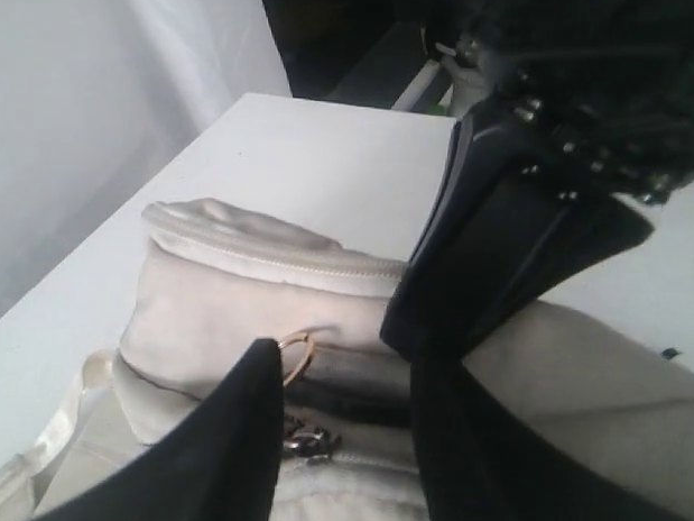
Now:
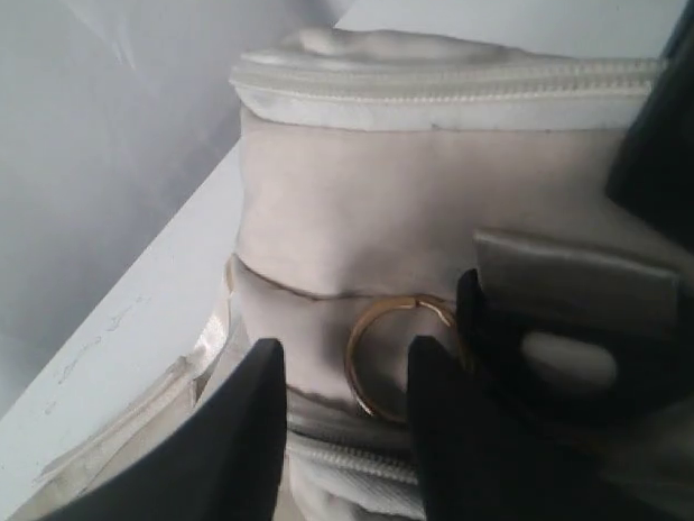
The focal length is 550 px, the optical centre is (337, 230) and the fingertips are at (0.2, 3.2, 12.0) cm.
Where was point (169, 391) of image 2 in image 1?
[4, 489]
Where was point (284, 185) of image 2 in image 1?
[173, 301]
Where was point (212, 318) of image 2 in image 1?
[57, 414]
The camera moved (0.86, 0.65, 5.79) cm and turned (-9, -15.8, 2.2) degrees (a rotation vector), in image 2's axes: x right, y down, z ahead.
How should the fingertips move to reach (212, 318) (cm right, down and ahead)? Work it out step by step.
Same point in image 1: (57, 414)
Lens distortion: small, but the shift is too small to rely on once the turn is undone
Depth by eye ≈ 34.2 cm
Right of the camera = (x − centre x) × depth / focal length = (212 − 337) × 34.2 / 550 = -7.8 cm
Down from the camera = (y − centre y) × depth / focal length = (318 − 230) × 34.2 / 550 = 5.5 cm
From the fingertips = (right, down, depth) − fingertips = (-7.8, 5.5, 34.2) − (0.2, 3.2, 12.0) = (-8.0, 2.3, 22.2) cm
Between the fingers? no
